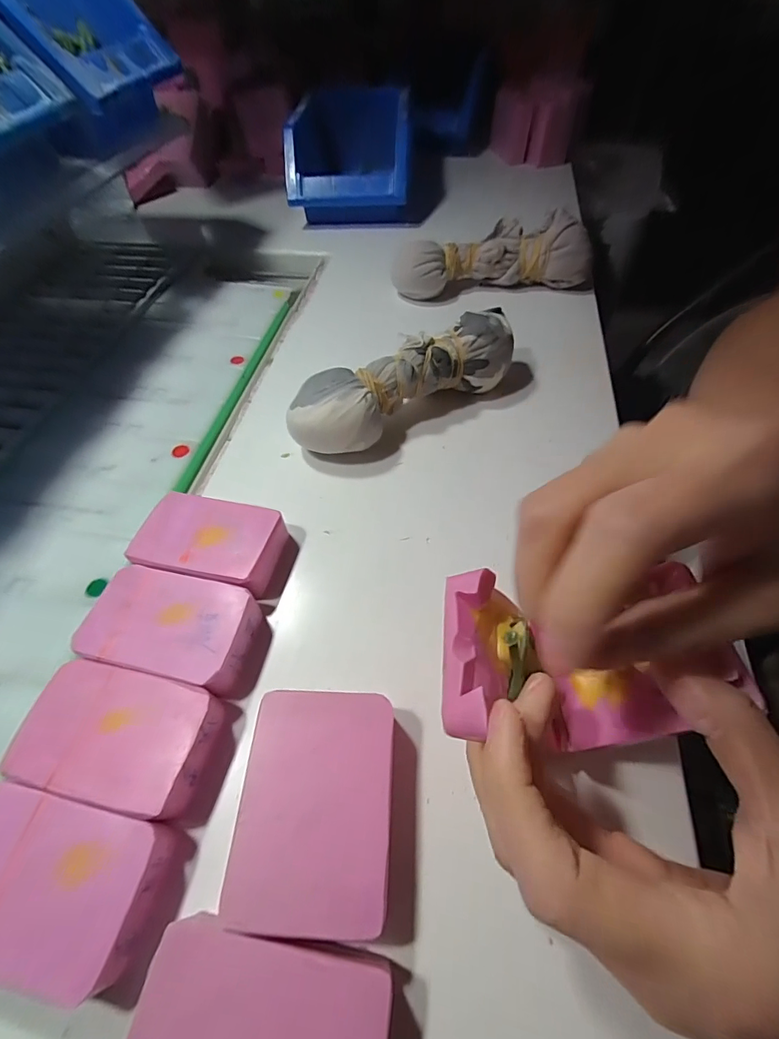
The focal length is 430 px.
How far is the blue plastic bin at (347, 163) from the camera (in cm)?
49.1
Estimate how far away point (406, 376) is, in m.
0.258
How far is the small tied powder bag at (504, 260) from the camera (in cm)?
38.2
